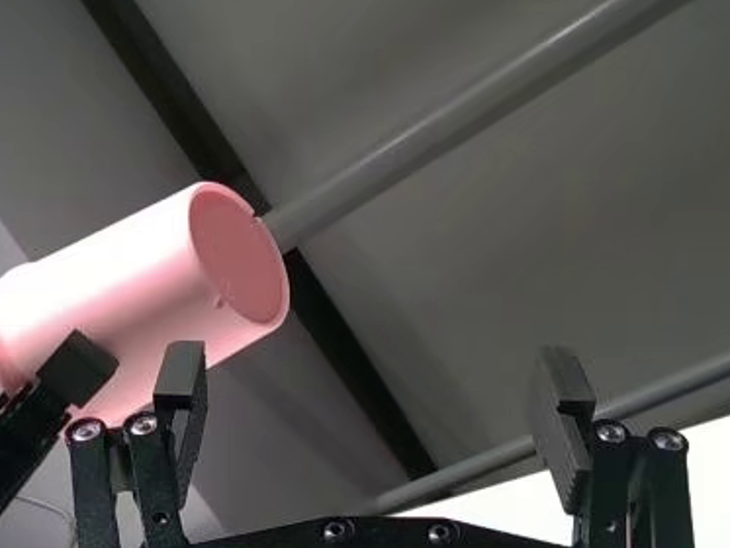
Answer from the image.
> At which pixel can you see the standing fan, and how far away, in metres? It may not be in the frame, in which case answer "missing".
missing
